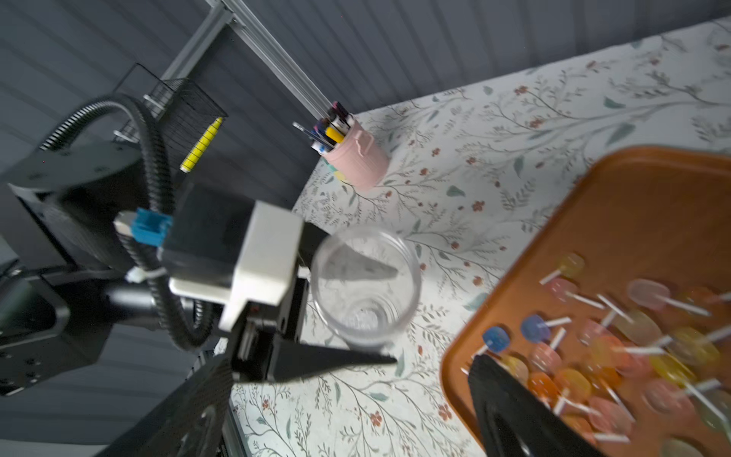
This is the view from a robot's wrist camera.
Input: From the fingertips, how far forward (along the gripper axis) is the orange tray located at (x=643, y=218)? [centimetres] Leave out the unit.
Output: 15.1
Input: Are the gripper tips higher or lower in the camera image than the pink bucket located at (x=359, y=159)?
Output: lower
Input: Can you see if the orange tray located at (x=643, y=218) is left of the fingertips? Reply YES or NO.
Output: NO
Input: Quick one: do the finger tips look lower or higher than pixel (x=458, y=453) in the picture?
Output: higher
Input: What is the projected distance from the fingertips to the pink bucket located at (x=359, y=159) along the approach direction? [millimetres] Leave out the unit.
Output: 420
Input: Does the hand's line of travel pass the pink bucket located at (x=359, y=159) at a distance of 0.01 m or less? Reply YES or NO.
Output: NO
